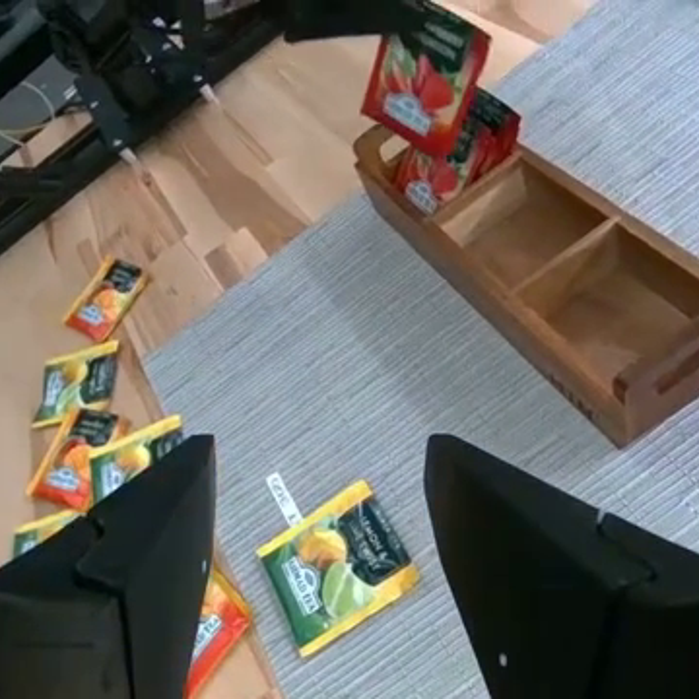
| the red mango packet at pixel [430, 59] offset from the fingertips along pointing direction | 10.7 in. |
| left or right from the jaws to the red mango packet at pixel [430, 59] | Right. |
